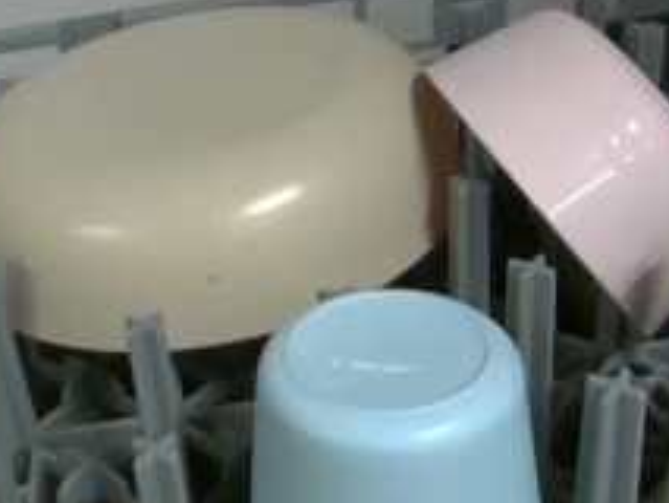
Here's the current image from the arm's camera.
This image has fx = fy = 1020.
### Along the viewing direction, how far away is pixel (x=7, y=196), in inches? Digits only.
13.2

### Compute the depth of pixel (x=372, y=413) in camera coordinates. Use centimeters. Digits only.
21.8

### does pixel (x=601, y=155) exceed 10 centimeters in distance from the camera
Yes.

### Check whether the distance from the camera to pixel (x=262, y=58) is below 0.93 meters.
Yes.

